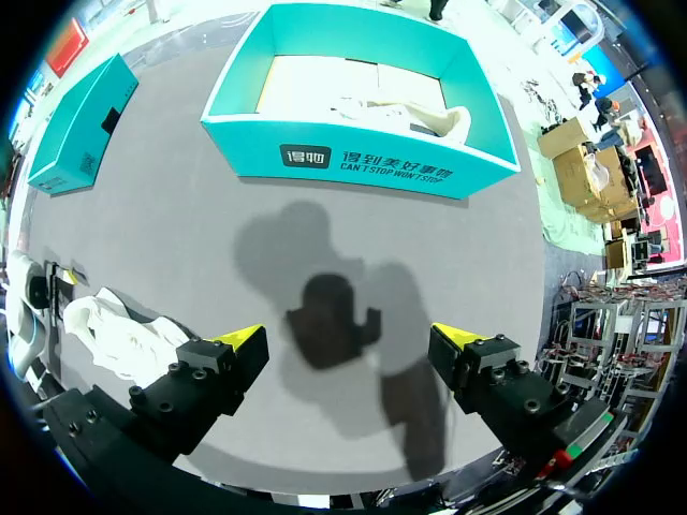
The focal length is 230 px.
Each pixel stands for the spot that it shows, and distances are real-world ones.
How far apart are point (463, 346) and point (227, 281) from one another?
0.294m

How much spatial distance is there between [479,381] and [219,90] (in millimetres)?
303

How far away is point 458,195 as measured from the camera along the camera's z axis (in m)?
0.331

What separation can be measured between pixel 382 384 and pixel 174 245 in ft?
1.245

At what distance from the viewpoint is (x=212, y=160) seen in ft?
0.963

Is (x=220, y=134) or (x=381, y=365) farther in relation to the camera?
(x=381, y=365)

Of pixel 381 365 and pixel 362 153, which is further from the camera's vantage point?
pixel 381 365

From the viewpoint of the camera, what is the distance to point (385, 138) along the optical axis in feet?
0.656

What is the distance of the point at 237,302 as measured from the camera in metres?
0.280

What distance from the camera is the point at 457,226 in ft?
1.130

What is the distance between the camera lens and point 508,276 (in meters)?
0.355

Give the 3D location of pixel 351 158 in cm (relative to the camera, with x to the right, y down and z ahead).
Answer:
(0.3, -10.1, 24.5)

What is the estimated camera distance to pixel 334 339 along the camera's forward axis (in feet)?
0.967

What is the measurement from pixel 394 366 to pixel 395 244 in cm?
18.4

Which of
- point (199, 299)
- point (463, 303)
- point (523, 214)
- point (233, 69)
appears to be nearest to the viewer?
point (233, 69)

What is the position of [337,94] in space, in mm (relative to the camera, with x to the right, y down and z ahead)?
(-19, -265, 332)

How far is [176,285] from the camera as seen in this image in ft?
0.870
